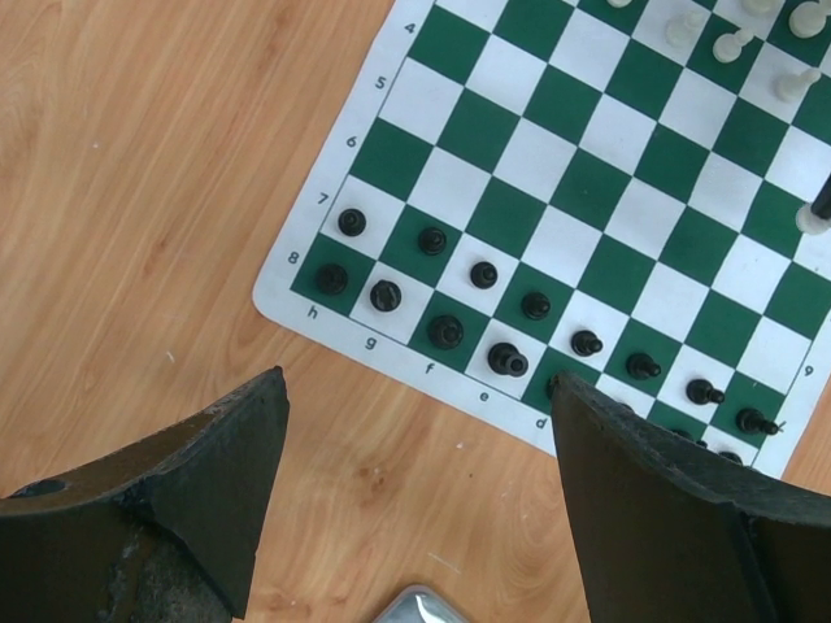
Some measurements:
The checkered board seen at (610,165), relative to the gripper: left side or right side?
Right
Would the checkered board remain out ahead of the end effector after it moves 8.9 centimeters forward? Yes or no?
Yes
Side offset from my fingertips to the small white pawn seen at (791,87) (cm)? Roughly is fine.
Right 22 centimeters
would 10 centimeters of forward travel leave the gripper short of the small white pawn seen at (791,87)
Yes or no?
Yes
